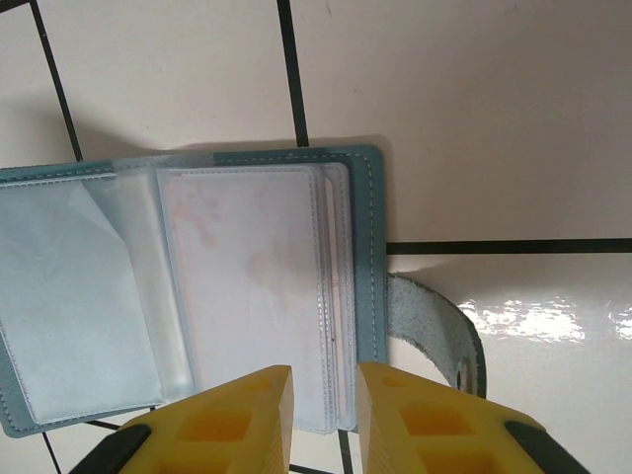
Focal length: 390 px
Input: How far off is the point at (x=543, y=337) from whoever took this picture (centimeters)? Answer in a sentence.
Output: In camera coordinates, the point at (x=543, y=337) has a depth of 11.4 cm.
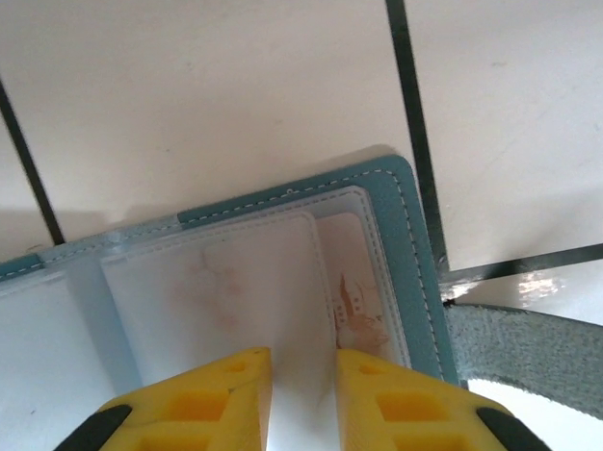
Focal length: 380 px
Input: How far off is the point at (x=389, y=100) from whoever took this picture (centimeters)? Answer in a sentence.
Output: In camera coordinates, the point at (x=389, y=100) has a depth of 8.8 cm.
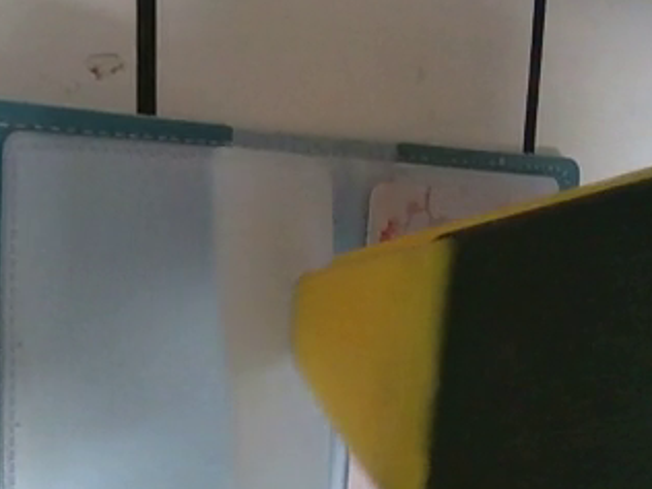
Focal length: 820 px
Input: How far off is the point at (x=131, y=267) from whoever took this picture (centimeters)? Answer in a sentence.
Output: In camera coordinates, the point at (x=131, y=267) has a depth of 14.2 cm.
